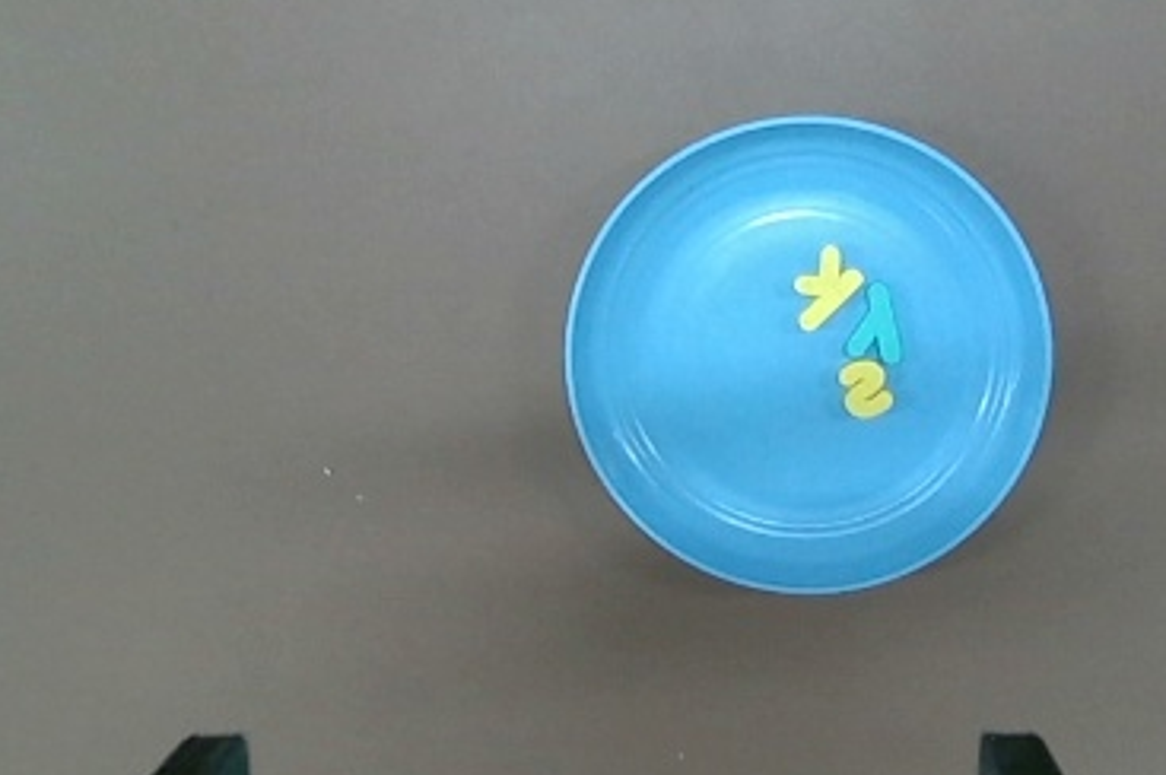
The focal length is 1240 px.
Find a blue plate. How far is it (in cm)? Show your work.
Pixel: (802, 458)
Opposite edges: (567, 355), (1050, 355)
Apparent size = 1050 − 567 = 483 px
Actual size ≈ 19.6 cm
Depth = focal length × actual size ÷ apparent size = 1240 × 19.6 ÷ 483 = 50.3 cm
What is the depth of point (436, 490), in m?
0.540
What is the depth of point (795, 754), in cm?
54.6
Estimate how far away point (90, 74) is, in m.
0.525
